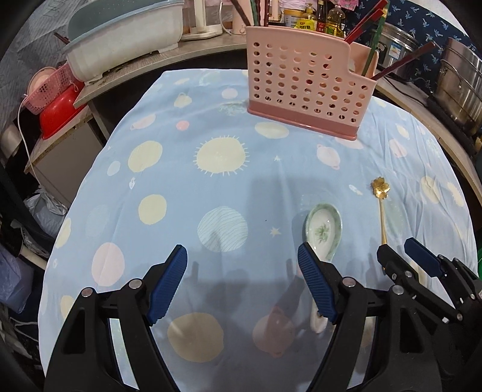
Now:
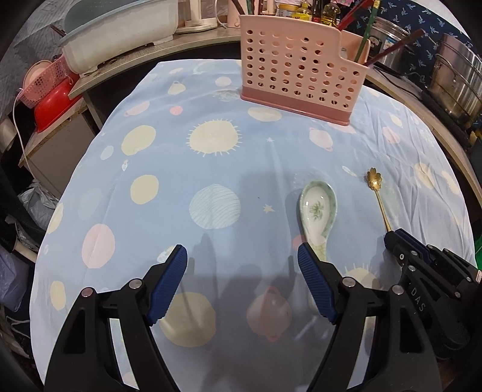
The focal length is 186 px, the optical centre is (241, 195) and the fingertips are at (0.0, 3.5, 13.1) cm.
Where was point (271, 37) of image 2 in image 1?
[279, 50]
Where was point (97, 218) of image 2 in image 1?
[105, 236]
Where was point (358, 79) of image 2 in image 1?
[366, 93]
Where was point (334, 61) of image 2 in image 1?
[342, 75]
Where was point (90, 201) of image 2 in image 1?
[98, 219]
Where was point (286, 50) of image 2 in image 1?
[294, 64]
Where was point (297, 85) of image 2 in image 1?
[305, 99]
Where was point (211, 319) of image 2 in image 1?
[219, 338]
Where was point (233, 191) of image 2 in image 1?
[240, 213]
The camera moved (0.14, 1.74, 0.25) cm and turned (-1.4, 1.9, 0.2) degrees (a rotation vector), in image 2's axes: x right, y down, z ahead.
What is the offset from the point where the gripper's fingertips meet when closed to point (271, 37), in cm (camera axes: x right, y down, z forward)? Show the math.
Match in image 1: (279, 50)
Lens distortion: too large to triangulate
Depth ≈ 17.3 cm
Right of the camera ≈ 4.0 cm
Down from the camera ≈ -20.6 cm
From the fingertips = (right, down, depth) − fingertips = (4.0, -20.6, 17.3) − (0.0, 3.5, 13.1) = (4.0, -24.1, 4.2) cm
Is that point where the fingertips would close? no
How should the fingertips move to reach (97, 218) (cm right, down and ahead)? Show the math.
Match in image 1: (105, 236)
Lens distortion: too large to triangulate
Depth ≈ 15.6 cm
Right of the camera ≈ -15.7 cm
Down from the camera ≈ 2.4 cm
From the fingertips = (right, down, depth) − fingertips = (-15.7, 2.4, 15.6) − (0.0, 3.5, 13.1) = (-15.7, -1.1, 2.5) cm
Is that point where the fingertips would close? no
